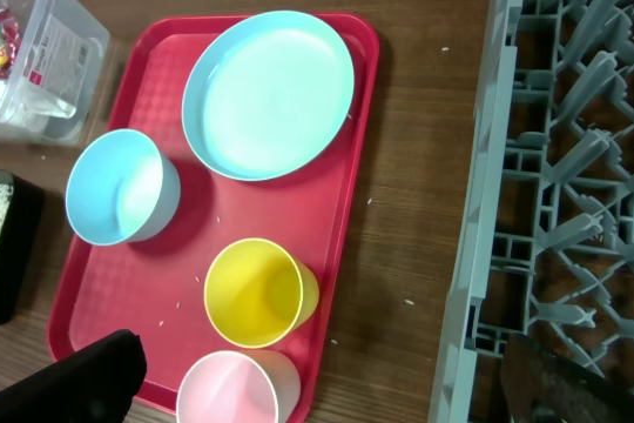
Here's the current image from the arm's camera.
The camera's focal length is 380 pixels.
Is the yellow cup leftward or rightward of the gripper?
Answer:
Left.
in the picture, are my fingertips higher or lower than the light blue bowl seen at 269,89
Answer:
Lower.
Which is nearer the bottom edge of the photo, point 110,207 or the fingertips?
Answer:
The fingertips.
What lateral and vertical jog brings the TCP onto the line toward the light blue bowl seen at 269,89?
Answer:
5.4 centimetres to the left and 2.1 centimetres up.
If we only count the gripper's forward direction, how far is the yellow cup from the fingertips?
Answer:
20.4 centimetres.
